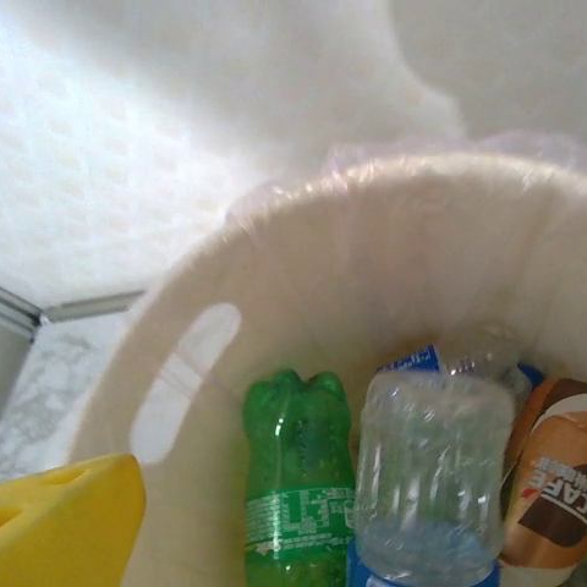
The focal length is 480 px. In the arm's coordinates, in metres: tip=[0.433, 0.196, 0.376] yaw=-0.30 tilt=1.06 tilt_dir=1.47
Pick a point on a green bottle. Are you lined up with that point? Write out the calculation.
Green bottle: pixel (300, 488)
Going straight down, the gripper lands at: (475, 554)
Gap right in the image ~ -0.085 m
Gap up in the image ~ 0.033 m
Image right, in the arm's axes = (cos(yaw), sin(yaw)) = (cos(-0.30), sin(-0.30)) = (0.955, -0.296)
Image up, in the arm's axes = (-sin(yaw), cos(yaw)) = (0.296, 0.955)
Move = gap right * image right + gap up * image up = -0.085 * (0.955, -0.296) + 0.033 * (0.296, 0.955) = (-0.071, 0.057) m
Goal = tip + move = (0.433, 0.196) + (-0.071, 0.057) = (0.362, 0.253) m
Length of the move = sqrt((-0.071)**2 + 0.057**2) = 0.091 m
Lined up (within 0.02 m)? 0.091 >= 0.02, so no
